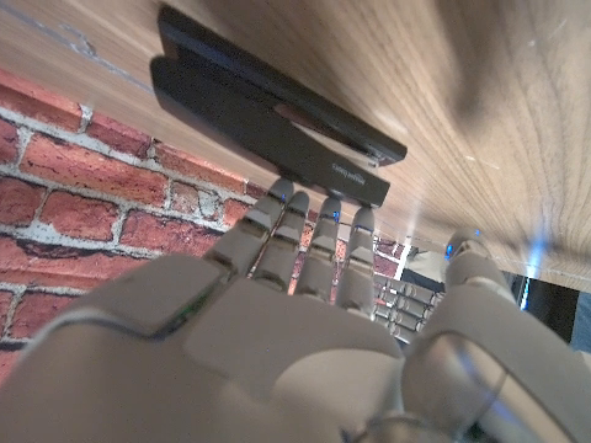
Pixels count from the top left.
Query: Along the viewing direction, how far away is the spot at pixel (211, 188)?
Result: roughly 59.8 centimeters
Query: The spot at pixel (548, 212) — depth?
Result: roughly 20.5 centimeters
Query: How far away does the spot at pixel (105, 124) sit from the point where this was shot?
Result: roughly 50.5 centimeters
